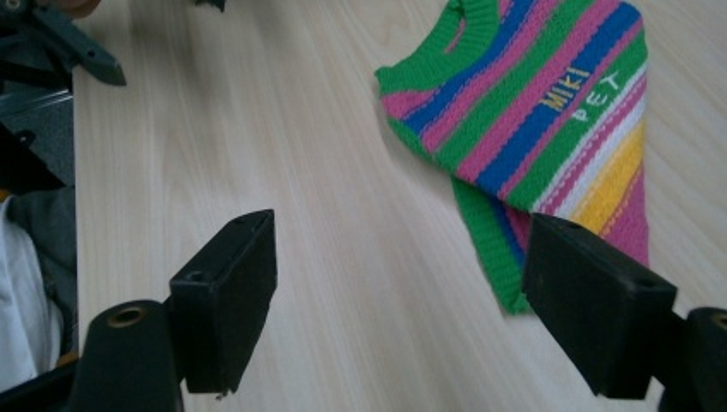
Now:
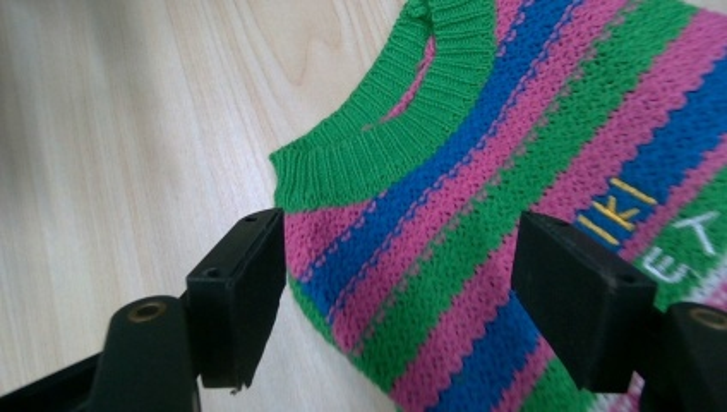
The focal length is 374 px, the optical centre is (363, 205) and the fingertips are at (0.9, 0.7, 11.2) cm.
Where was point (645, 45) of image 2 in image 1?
[575, 9]
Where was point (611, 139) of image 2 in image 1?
[564, 52]
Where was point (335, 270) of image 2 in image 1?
[420, 118]
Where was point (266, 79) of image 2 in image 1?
[365, 43]
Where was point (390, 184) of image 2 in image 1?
[447, 80]
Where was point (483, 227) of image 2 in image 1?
[500, 96]
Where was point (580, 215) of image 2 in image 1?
[552, 86]
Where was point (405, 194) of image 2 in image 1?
[456, 84]
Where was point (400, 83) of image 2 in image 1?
[447, 40]
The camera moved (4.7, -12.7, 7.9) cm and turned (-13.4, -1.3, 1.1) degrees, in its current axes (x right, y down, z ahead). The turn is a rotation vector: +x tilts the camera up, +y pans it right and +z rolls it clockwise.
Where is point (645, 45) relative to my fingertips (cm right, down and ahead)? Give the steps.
Match in image 1: (575, 9)
Lens distortion: small
With the camera's turn undone = (575, 9) rotated by (13.4, 1.3, -1.1) degrees = (620, -130)
Disparity in y = -130 - 45 = -175 px
Pixels from centre = -130 - 205 = -335 px
Depth = (focal length * move down - pixels from centre * move ahead) / disparity = (374 * (-12.7) - (-335) * 7.9) / (-175) = (-4749.8 - (-2646.5)) / (-175) = -2103.3 / (-175) = 12.0 cm
Right of the camera: about 9.2 cm
Down from the camera: about -5.2 cm
Offset = (right, down, depth) - fingertips = (9.2, -5.2, 12.0) - (0.9, 0.7, 11.2) = (8.3, -5.9, 0.8) cm
Would the fingertips close on that exact spot? no
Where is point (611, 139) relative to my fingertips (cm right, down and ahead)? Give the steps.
Match in image 1: (564, 52)
Lens distortion: small
With the camera's turn undone = (564, 52) rotated by (13.4, 1.3, -1.1) degrees = (600, -71)
Disparity in y = -71 - 139 = -210 px
Pixels from centre = -71 - 205 = -276 px
Depth = (focal length * move down - pixels from centre * move ahead) / disparity = (374 * (-12.7) - (-276) * 7.9) / (-210) = (-4749.8 - (-2180.4)) / (-210) = -2569.4 / (-210) = 12.2 cm
Right of the camera = (x - centre x) * depth / focal length = (611 - 363) * 12.2 / 374 = 8.1 cm
Down from the camera = (y - centre y) * depth / focal length = (139 - 205) * 12.2 / 374 = -2.2 cm
Offset = (right, down, depth) - fingertips = (8.1, -2.2, 12.2) - (0.9, 0.7, 11.2) = (7.2, -2.9, 1.0) cm
Would the fingertips close on that exact spot? no
